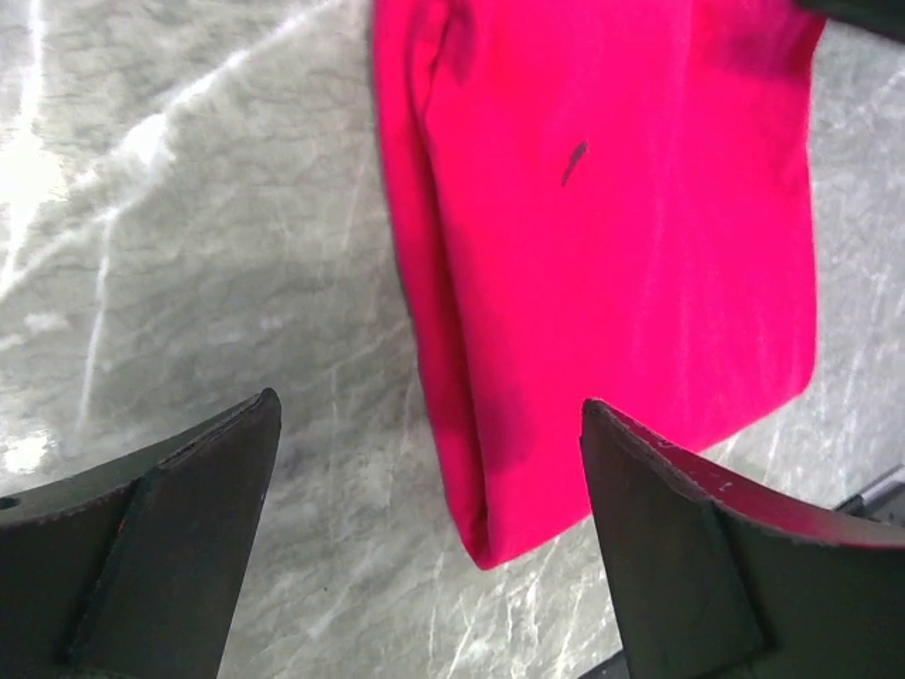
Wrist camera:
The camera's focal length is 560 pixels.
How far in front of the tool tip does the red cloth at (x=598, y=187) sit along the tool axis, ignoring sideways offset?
4.0 inches.

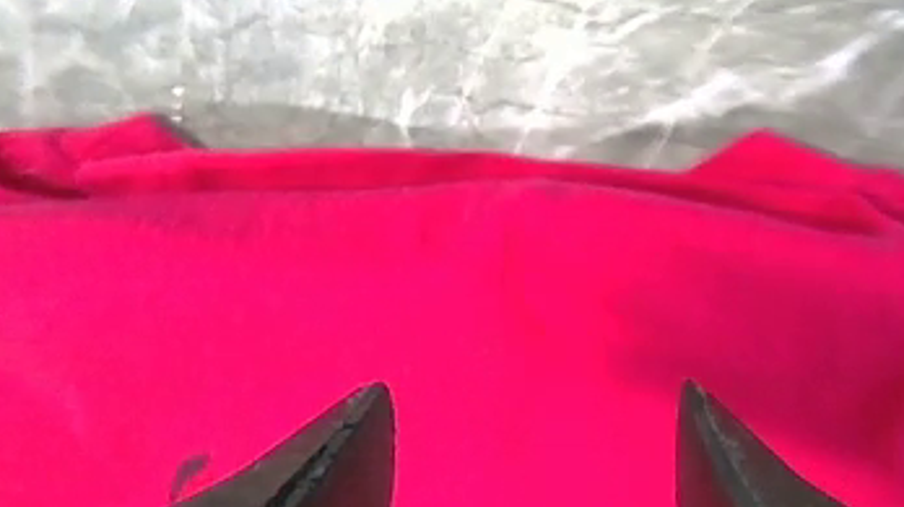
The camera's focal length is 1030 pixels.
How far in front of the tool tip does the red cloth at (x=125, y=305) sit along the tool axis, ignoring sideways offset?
2.2 inches.

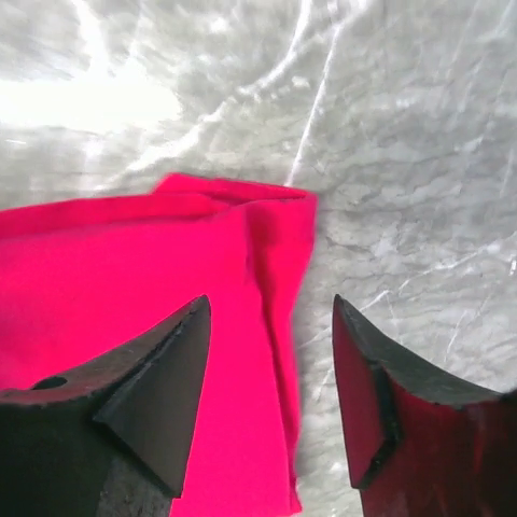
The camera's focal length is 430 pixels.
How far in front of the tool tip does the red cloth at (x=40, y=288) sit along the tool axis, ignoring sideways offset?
1.9 inches.

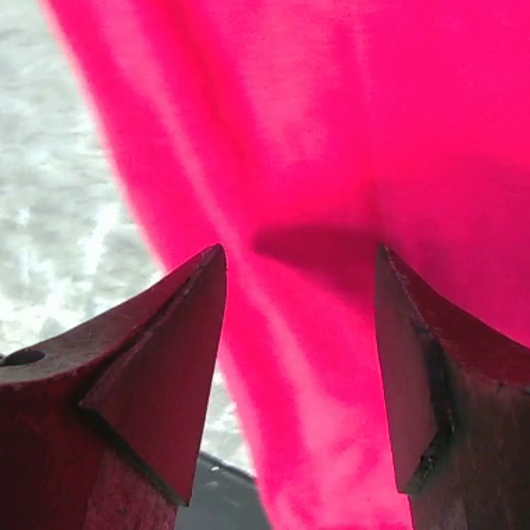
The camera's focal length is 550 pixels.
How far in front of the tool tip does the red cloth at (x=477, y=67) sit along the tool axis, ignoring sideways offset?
0.9 inches.

